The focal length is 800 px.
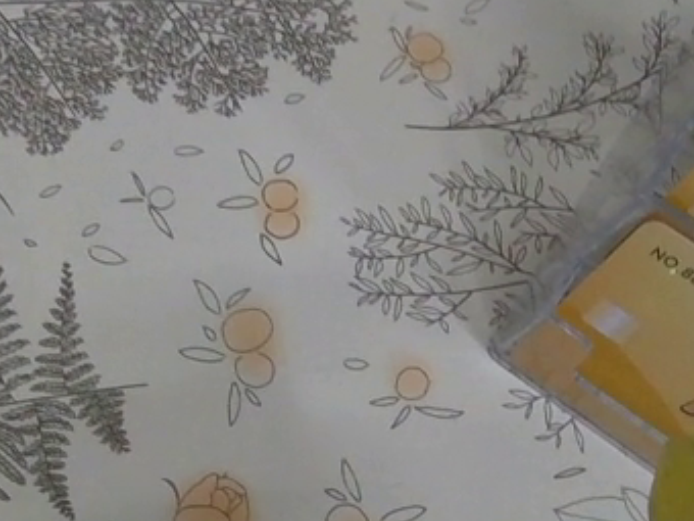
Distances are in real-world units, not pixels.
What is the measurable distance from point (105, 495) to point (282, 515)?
0.042 metres

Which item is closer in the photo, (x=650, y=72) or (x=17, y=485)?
(x=17, y=485)

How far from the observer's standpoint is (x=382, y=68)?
8.91 inches

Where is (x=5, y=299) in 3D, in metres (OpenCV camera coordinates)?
(-0.087, 0.010, 0.195)

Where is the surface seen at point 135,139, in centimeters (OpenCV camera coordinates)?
(-5.8, -3.3, 21.1)

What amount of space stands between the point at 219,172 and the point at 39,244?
0.167ft

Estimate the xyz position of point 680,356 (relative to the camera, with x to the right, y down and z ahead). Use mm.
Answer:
(72, 20, 186)

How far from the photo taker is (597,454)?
0.208 m

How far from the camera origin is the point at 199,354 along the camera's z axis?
0.199 m

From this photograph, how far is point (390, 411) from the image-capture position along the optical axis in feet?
0.666

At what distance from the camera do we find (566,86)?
0.763ft

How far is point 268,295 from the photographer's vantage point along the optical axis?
0.205 metres

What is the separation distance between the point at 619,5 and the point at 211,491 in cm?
18.0

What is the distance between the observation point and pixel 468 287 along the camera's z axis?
0.701 ft

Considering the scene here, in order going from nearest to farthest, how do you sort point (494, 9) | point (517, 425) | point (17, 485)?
1. point (17, 485)
2. point (517, 425)
3. point (494, 9)

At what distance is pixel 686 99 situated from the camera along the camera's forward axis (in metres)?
0.237

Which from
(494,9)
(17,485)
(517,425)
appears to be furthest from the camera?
(494,9)

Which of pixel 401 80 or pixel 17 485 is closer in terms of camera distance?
pixel 17 485

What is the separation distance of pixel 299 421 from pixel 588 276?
0.248 ft

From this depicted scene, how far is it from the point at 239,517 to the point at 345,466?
0.028 m

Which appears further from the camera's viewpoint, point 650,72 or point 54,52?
point 650,72

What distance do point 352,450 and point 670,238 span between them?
87 mm

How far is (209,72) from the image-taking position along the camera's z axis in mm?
218
